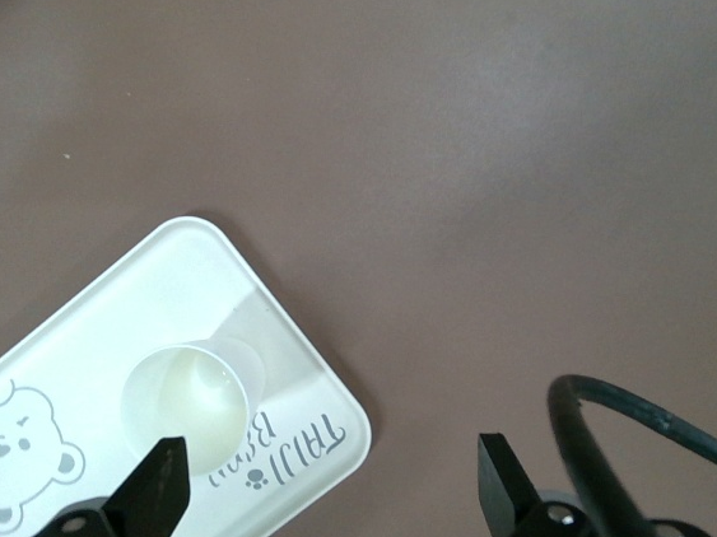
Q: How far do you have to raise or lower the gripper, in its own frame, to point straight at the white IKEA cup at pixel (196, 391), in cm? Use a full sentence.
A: The up/down offset of the white IKEA cup at pixel (196, 391) from the tool axis, in the gripper's own frame, is 5.4 centimetres down.
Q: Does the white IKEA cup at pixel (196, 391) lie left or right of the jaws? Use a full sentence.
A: Horizontally, the white IKEA cup at pixel (196, 391) is offset from the gripper to the left.
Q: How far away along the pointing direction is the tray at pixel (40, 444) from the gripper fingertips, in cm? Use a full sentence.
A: The axial distance from the jaws to the tray at pixel (40, 444) is 19.2 centimetres.
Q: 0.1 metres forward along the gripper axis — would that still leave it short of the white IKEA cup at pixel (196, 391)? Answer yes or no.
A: yes
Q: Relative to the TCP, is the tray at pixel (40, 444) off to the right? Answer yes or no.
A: no
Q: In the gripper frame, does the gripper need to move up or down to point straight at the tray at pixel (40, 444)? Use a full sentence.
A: For pointing at the tray at pixel (40, 444), the required vertical shift in the gripper's frame is down.
